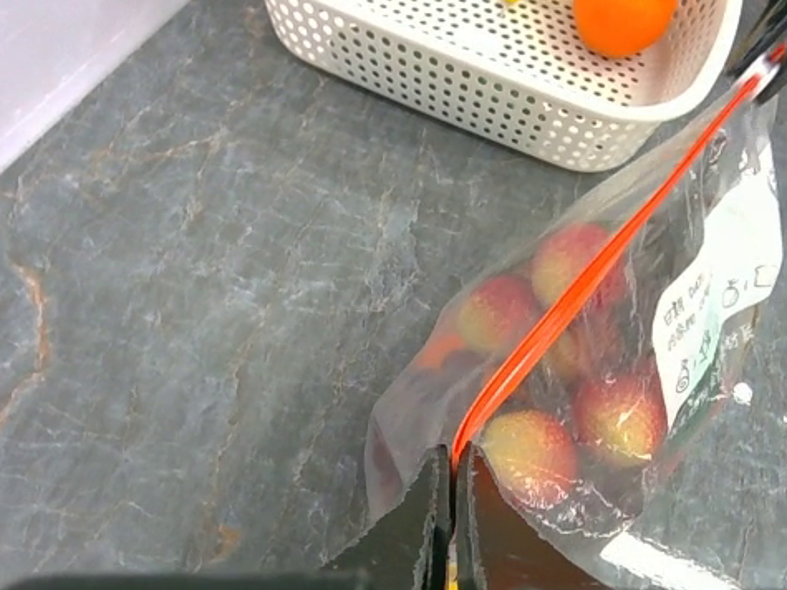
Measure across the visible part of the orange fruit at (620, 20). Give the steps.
True size ~ 7.4 cm
Endpoints: (575, 20), (671, 20)
Size in pixels = 671 - 575 = 96 px
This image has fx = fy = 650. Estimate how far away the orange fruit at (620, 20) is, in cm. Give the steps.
Distance = focal length * true size / size in pixels = 650 * 7.4 / 96 = 50.1 cm
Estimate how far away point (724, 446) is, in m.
0.425
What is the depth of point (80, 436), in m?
0.371
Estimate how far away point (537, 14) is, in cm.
55.3
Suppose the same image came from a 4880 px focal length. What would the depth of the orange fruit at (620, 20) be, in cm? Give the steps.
Distance = focal length * true size / size in pixels = 4880 * 7.4 / 96 = 376.2 cm
